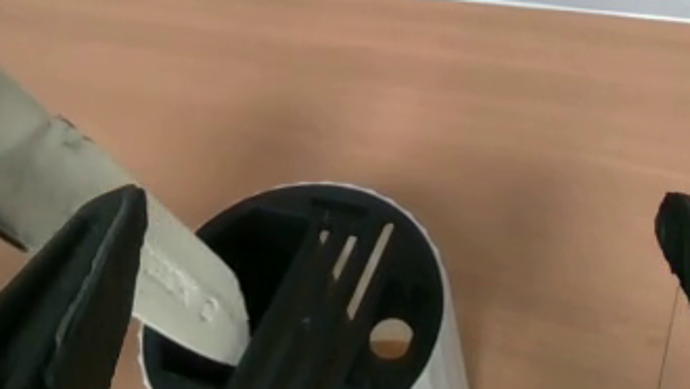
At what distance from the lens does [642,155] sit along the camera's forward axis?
23.38 inches

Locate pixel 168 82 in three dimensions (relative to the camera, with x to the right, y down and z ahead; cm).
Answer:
(-20.4, -12.9, 79.7)

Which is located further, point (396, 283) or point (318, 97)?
point (318, 97)

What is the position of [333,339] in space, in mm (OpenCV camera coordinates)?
(-5, 66, 305)

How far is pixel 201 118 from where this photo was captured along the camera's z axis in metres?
0.743

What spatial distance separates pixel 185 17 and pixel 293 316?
653 mm

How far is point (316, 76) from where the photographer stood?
75.2 cm

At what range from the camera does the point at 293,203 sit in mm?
354

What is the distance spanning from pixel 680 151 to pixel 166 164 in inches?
19.30

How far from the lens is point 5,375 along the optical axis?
0.080 metres

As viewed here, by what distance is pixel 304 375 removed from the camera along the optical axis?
295mm

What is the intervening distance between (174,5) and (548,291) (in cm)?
62.2

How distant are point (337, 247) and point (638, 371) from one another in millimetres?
271

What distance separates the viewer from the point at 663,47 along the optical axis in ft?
2.202

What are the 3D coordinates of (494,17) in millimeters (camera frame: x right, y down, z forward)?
(164, -194, 754)

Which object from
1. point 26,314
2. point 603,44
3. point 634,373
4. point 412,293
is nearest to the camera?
point 26,314

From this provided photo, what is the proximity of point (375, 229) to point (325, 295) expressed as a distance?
0.140 feet

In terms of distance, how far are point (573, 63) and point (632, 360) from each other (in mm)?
322

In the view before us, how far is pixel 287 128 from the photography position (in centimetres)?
70.5

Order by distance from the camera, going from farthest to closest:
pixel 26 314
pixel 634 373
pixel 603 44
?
pixel 603 44
pixel 634 373
pixel 26 314

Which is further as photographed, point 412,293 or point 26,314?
point 412,293

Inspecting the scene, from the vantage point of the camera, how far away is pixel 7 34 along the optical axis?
36.19 inches

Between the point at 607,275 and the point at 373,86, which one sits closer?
the point at 607,275
